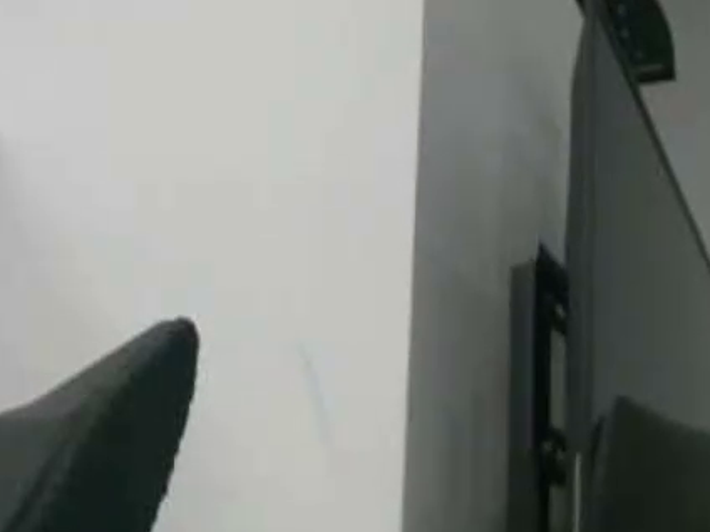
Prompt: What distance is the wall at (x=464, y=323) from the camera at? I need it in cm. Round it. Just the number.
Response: 98

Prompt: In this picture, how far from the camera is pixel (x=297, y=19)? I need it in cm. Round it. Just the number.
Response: 105

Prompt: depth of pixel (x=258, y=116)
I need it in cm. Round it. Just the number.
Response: 105

